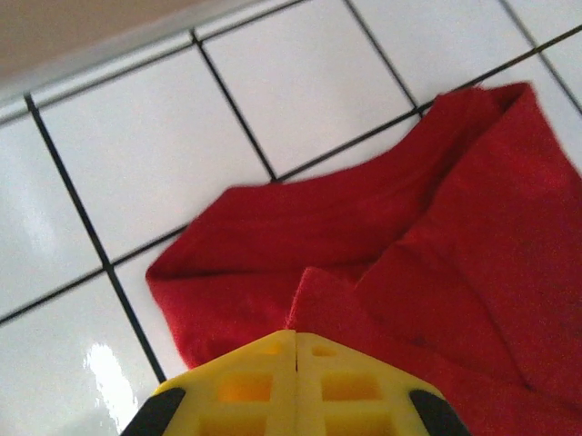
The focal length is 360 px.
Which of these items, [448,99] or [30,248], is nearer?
[30,248]

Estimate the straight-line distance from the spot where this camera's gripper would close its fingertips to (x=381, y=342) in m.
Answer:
0.105

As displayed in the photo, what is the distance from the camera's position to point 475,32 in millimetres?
238

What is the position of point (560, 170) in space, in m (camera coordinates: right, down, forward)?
(0.162, -0.030, 0.213)

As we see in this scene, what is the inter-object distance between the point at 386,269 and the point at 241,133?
0.112 meters

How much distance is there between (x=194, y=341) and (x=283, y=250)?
6.3 cm

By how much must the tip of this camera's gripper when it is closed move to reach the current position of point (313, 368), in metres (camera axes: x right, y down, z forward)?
(0.003, -0.005, -0.022)

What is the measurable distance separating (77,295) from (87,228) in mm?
35

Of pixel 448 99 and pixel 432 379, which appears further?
pixel 448 99

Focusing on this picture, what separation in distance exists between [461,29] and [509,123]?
7.4 centimetres

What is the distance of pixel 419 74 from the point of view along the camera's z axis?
8.94 inches

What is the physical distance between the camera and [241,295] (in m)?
0.180

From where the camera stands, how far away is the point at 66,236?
0.188 m

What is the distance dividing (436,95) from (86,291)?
0.231 metres

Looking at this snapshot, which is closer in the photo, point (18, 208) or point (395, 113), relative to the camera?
point (18, 208)

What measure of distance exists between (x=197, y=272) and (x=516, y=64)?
0.241m

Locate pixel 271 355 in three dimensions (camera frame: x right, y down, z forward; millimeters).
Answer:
(-4, 30, 79)

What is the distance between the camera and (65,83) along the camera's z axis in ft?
0.672

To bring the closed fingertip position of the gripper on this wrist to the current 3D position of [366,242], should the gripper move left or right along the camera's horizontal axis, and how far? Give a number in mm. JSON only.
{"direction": "right", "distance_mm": 41}

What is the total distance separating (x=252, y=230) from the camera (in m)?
0.192

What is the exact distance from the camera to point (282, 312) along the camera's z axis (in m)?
0.180

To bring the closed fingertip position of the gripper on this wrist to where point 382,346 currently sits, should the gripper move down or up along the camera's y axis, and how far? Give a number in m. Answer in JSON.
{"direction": "down", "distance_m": 0.030}

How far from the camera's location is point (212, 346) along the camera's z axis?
17.7cm

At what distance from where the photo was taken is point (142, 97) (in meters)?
0.207

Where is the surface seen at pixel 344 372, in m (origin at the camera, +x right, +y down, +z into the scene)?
(0.011, 0.030, 0.071)
